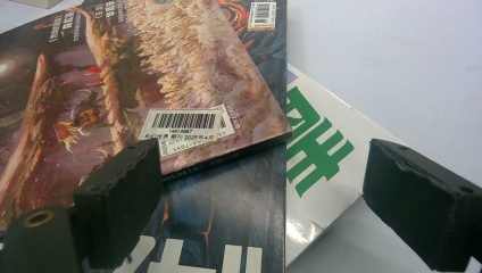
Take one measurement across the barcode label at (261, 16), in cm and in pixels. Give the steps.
Physical span ~ 1.9 cm
Endpoints: (249, 16), (275, 16)
Span in pixels = 275 - 249 = 26 px
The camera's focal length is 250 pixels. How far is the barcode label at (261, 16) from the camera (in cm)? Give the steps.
Depth = focal length * physical span / span in pixels = 250 * 1.9 / 26 = 18.3 cm
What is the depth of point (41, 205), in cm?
10.4
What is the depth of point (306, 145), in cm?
12.9
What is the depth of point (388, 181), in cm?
7.8
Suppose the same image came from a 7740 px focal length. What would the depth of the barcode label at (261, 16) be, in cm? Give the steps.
Depth = focal length * physical span / span in pixels = 7740 * 1.9 / 26 = 565.6 cm
